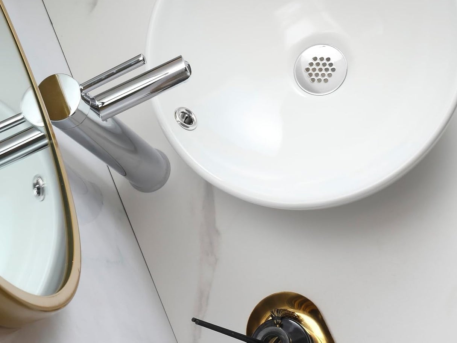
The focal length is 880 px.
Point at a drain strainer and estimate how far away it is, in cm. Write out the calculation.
Position in the image: (321, 69)
Endpoints: (296, 81), (344, 57)
Span in the image = √((344 - 296)² + (81 - 57)²) = 54 px
Actual span ≈ 7.0 cm
Distance = focal length × actual span / span in the image = 880 × 7.0 / 54 = 114.1 cm
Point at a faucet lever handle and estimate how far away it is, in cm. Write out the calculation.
Position in the image: (113, 73)
Endpoints: (81, 89), (144, 57)
Span in the image = √((144 - 81)² + (89 - 57)²) = 71 px
Actual span ≈ 7.5 cm
Distance = focal length × actual span / span in the image = 880 × 7.5 / 71 = 93.0 cm
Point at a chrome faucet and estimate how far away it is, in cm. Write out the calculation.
Position in the image: (103, 119)
Endpoints: (51, 75), (169, 166)
Span in the image = √((169 - 51)² + (166 - 75)²) = 149 px
Actual span ≈ 15.4 cm
Distance = focal length × actual span / span in the image = 880 × 15.4 / 149 = 91.0 cm
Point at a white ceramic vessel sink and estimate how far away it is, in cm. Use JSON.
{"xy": [323, 17], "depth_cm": 114.9}
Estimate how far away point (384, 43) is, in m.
1.100
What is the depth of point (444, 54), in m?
1.026
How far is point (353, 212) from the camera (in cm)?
107.5
